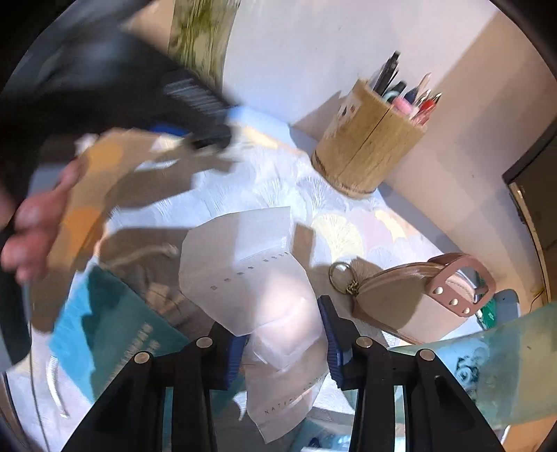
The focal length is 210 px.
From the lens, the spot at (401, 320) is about 139 millimeters away.
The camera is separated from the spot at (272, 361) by 83 millimeters.
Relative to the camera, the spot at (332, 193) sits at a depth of 213 millimeters.
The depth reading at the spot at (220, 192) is 174 millimeters.
